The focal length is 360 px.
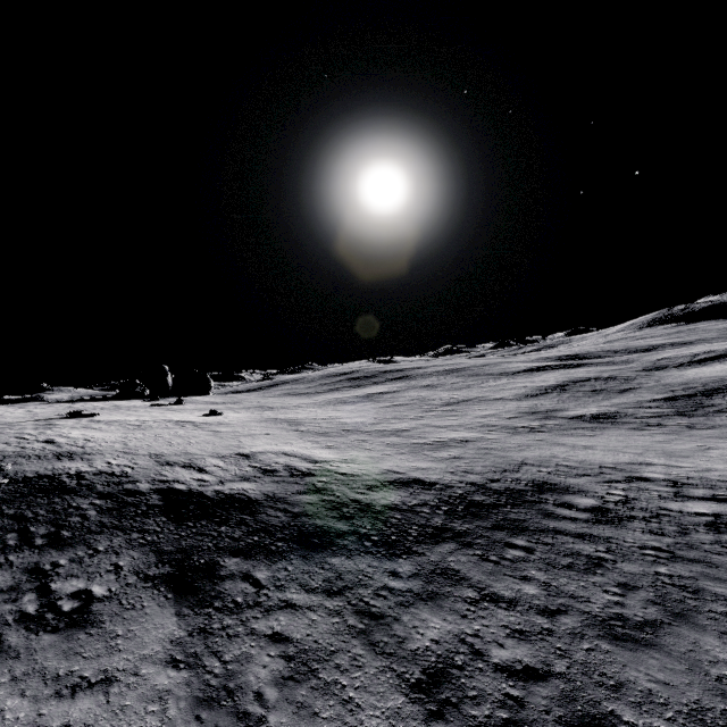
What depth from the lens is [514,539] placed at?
491 inches

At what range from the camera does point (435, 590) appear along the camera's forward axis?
10.3 metres

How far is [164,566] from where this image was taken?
38.5 feet

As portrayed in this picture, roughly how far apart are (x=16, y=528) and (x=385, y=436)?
20.3 metres

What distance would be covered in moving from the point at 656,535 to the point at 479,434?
14273mm

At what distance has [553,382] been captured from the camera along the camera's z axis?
4653 cm

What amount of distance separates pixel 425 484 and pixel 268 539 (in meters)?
7.80

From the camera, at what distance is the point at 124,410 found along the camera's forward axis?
45531 mm

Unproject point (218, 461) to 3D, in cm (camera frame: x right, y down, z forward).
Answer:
(-840, 570, 2109)

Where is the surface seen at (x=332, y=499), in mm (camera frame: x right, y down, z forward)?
(-1399, 6080, 16281)

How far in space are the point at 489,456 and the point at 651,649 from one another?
1314cm

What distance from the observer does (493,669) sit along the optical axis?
7754 millimetres

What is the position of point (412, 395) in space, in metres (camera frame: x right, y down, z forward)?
(7.34, 4.81, 54.00)

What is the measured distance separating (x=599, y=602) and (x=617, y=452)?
12750mm

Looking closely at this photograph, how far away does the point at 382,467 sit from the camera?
20.5 m

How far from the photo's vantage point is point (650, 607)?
354 inches

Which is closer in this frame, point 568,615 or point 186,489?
point 568,615

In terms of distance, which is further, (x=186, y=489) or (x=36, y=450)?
(x=36, y=450)

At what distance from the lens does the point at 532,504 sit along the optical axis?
48.1 ft

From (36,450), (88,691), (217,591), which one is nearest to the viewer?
(88,691)

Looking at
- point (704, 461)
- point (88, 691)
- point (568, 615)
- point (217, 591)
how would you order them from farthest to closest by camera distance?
point (704, 461) → point (217, 591) → point (568, 615) → point (88, 691)

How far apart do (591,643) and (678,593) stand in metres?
3.19
